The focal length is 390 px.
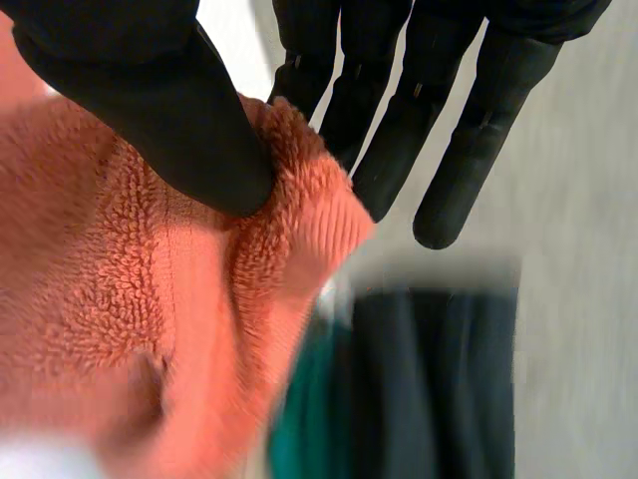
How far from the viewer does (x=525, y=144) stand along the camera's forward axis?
532 mm

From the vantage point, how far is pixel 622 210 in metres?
0.514

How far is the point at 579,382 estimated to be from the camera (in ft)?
1.915

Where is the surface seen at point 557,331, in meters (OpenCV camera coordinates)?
(0.359, 0.141, 0.577)

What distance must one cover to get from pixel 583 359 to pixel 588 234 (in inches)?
7.51

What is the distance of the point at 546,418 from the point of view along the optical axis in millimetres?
613

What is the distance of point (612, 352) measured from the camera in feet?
1.832

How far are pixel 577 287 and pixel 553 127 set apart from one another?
22.8cm

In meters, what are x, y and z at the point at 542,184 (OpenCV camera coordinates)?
(0.313, -0.072, 0.537)

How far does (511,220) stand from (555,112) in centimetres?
15.2

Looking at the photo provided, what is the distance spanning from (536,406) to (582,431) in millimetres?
71

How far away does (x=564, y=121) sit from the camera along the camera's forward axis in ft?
1.676

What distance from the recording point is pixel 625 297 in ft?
1.760

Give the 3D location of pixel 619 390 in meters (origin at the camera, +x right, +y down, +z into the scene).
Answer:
(0.443, 0.225, 0.567)

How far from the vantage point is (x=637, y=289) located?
1.738 ft

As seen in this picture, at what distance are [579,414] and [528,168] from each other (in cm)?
38.7

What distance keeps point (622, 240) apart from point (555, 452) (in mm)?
355

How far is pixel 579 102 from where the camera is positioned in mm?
500
